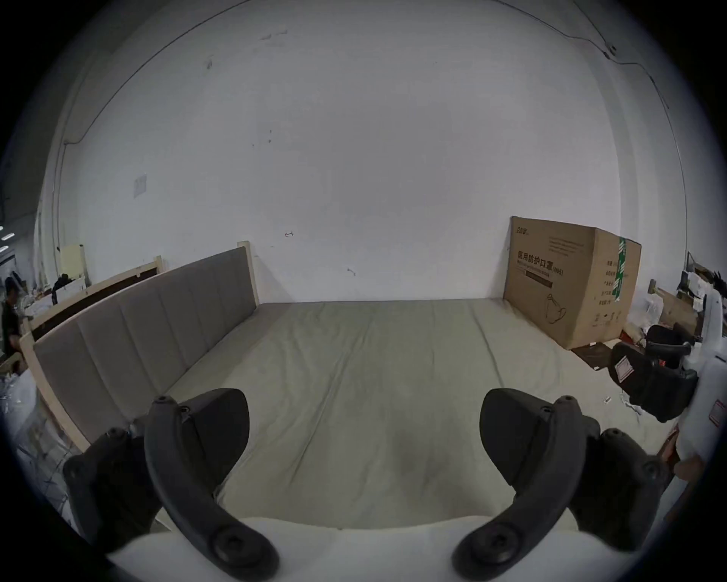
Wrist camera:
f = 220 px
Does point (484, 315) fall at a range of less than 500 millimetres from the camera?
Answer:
no
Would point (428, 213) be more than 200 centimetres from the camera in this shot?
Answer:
no
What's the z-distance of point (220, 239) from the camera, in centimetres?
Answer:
Seen from the camera, point (220, 239) lies at a depth of 110.9 centimetres.
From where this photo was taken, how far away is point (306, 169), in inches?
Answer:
The depth of point (306, 169) is 38.6 inches.
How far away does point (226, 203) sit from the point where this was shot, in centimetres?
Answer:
Point (226, 203) lies at roughly 103.6 centimetres from the camera.
